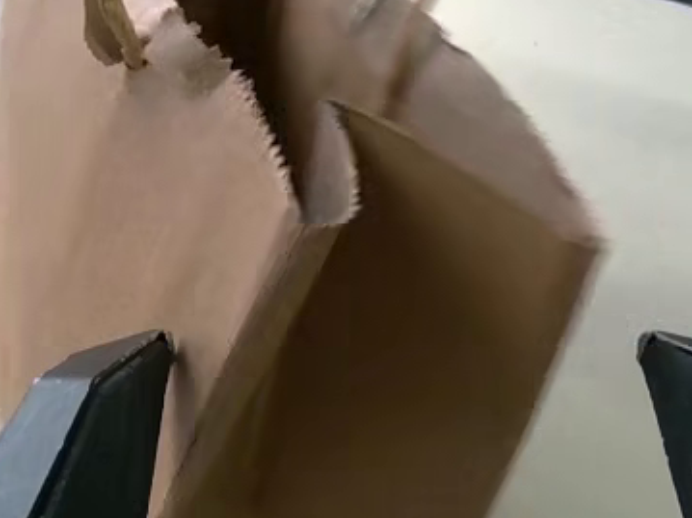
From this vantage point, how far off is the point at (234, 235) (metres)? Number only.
0.093
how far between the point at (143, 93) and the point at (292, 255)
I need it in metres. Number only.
0.055
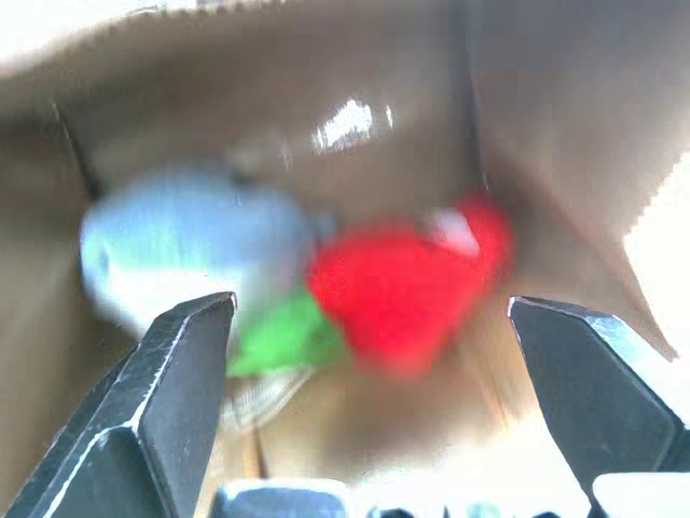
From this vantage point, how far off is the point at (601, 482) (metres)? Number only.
0.053
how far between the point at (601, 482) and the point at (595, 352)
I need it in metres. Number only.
0.029
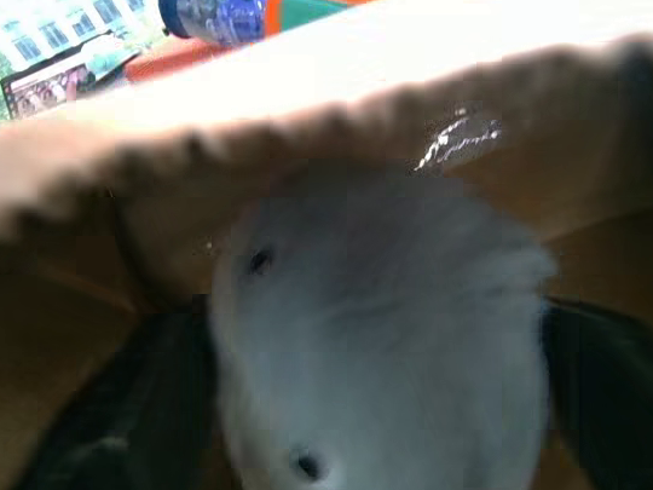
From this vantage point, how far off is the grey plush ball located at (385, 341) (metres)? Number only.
0.080
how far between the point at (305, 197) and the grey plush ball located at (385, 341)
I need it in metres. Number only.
0.029
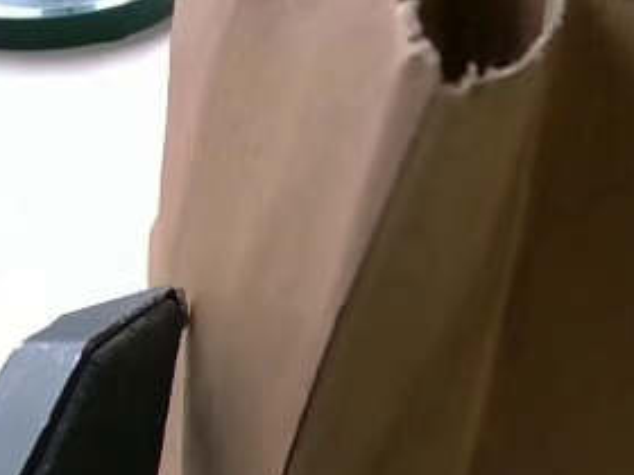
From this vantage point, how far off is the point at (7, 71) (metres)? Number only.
0.431
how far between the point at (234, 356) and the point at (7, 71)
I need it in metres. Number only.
0.382
